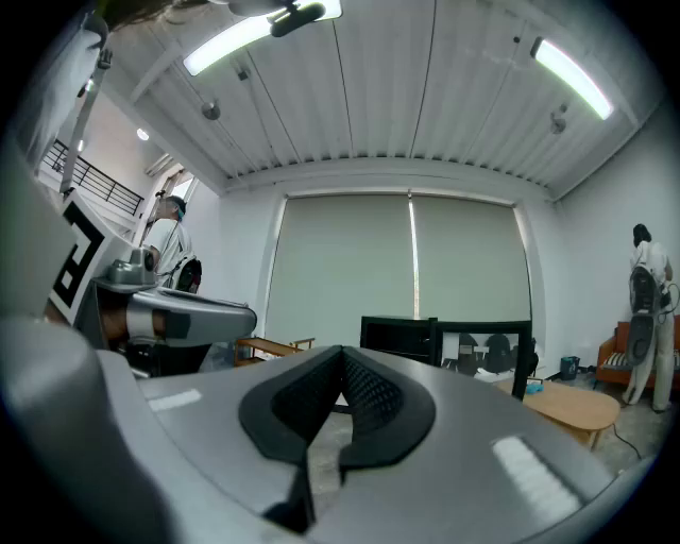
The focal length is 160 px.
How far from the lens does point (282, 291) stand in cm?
185.2

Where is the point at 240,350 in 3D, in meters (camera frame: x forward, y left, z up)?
(1.376, 1.044, -0.833)

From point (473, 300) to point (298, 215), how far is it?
2400 mm

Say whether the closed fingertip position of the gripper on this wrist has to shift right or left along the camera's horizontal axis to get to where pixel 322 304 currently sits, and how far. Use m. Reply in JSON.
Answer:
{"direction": "left", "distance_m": 0.221}

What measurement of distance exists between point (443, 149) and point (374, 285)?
6.007 ft

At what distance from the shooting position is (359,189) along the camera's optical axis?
6.337 feet

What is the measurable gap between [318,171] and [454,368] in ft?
7.293

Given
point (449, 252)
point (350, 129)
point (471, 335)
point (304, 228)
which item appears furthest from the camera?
point (304, 228)

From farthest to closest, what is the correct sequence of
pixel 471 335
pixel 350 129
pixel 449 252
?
pixel 449 252 > pixel 350 129 > pixel 471 335

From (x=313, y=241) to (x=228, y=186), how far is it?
5.715 ft

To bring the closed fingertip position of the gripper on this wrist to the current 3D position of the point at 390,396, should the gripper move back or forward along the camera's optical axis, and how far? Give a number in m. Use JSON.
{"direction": "back", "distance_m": 0.040}

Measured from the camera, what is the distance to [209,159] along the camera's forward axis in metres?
1.661

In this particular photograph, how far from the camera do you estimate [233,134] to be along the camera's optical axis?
1.363 m

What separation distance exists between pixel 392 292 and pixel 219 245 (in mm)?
2350

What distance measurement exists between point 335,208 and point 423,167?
122.3cm

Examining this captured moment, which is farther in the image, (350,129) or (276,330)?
(276,330)

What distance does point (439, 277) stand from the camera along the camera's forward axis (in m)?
1.633

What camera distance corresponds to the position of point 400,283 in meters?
1.685

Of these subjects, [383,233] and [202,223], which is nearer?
[383,233]

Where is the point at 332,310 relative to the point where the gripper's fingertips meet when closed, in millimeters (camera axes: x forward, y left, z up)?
(1619, 113, -410)

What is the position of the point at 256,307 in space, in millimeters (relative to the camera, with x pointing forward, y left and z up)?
(1692, 993, -449)

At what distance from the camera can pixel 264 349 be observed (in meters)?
1.158

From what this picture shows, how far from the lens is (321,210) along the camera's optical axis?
79.03 inches

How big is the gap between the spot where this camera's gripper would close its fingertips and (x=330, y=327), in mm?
1695

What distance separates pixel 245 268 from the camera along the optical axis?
1.777m

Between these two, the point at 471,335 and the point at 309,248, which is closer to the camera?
the point at 471,335

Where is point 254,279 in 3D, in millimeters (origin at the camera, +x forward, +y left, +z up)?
(1725, 1027, -132)
